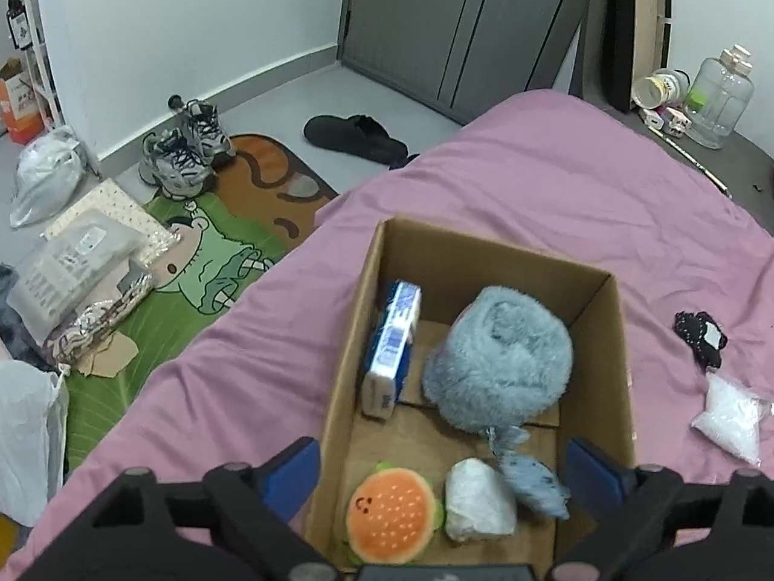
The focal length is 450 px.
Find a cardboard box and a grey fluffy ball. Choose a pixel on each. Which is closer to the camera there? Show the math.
Cardboard box: pixel (451, 265), depth ≈ 28.9 cm
Grey fluffy ball: pixel (504, 360), depth ≈ 25.7 cm
Compare the depths: 25.7 < 28.9
Answer: grey fluffy ball
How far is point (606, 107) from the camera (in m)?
0.691
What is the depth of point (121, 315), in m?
0.722
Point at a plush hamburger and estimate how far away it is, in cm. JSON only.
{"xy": [394, 513], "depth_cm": 23.4}
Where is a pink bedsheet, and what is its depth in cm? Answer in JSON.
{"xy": [545, 172], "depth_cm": 46.5}
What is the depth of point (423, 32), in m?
1.150
